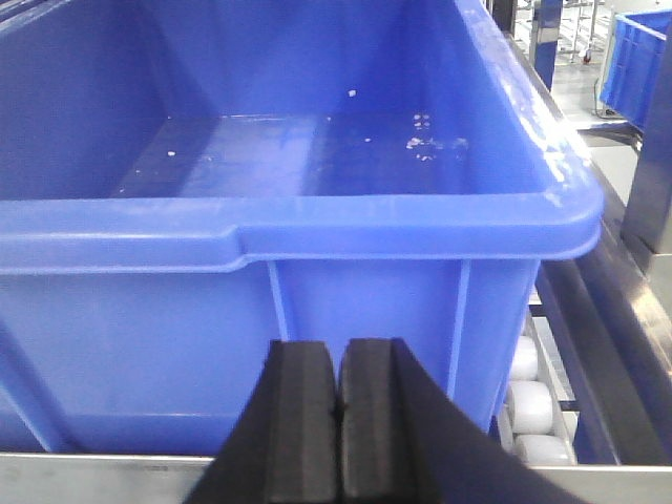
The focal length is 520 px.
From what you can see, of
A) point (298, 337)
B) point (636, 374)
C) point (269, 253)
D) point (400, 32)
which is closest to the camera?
point (269, 253)

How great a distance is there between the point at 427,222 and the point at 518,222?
0.027 m

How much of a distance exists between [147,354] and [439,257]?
5.32 inches

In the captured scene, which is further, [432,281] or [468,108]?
[468,108]

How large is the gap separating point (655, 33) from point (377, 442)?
3.419 feet

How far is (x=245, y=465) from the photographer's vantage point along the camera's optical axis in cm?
7.2

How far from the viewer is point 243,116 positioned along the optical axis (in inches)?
24.88

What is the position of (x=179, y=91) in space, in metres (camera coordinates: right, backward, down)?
(-0.186, -0.621, -0.171)

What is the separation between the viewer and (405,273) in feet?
0.616

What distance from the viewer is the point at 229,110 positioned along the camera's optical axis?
631 millimetres

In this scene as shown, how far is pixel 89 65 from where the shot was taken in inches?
18.79

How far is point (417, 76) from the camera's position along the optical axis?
59.1 centimetres

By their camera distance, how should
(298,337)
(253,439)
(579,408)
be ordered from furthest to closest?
(579,408)
(298,337)
(253,439)

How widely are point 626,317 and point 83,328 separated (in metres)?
0.304

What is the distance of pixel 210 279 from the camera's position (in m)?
0.191

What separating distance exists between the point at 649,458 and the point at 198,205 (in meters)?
0.286

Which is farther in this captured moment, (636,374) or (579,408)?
(579,408)

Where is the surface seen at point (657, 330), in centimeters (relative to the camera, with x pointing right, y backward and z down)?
(18.8, -30.6, 5.6)

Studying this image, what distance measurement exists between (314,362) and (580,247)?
4.15 inches

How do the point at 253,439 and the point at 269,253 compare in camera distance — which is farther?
the point at 269,253

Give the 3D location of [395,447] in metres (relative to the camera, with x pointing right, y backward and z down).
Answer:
(0.009, -0.079, 0.032)

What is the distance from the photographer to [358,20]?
1.858 ft

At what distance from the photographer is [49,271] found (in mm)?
174
